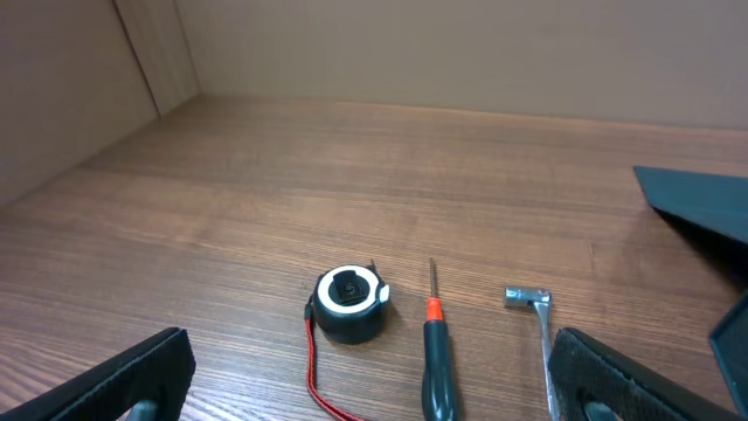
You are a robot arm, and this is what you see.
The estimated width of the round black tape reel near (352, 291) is 5.1 cm.
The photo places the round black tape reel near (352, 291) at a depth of 27.2 cm.
